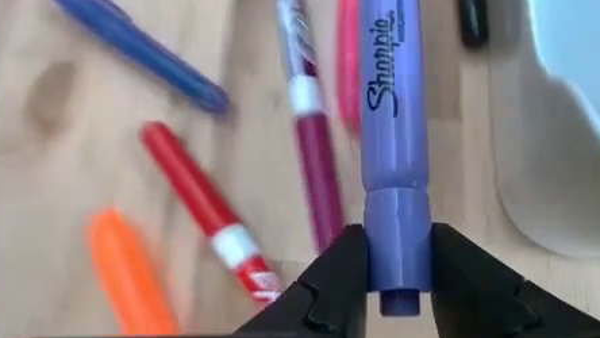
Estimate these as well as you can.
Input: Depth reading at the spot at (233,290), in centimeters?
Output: Approximately 14.3 centimetres
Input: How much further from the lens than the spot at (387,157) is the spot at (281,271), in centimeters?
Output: Approximately 4.3 centimetres
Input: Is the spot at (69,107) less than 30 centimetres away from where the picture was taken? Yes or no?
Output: Yes
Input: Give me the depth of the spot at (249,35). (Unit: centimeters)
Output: Approximately 17.0 centimetres
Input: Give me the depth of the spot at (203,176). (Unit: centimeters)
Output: Approximately 14.9 centimetres
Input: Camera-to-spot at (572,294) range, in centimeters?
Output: Approximately 12.2 centimetres
